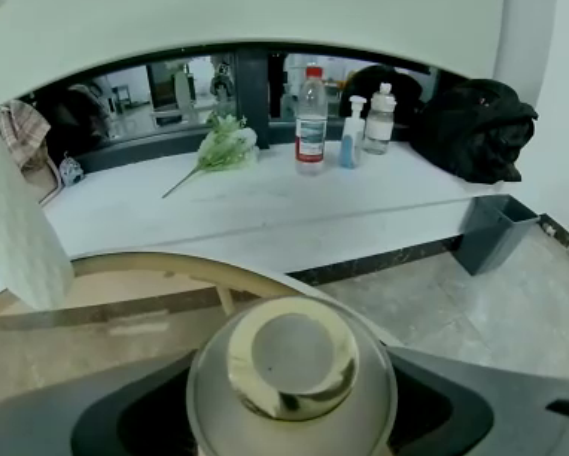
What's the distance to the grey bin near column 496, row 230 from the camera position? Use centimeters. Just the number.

62.5

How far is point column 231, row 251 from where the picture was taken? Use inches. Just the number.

21.9

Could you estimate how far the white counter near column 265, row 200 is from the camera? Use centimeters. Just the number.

48.8

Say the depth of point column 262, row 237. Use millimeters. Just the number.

555

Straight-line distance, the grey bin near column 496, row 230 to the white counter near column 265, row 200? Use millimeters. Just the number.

820

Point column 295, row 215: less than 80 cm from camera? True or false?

true

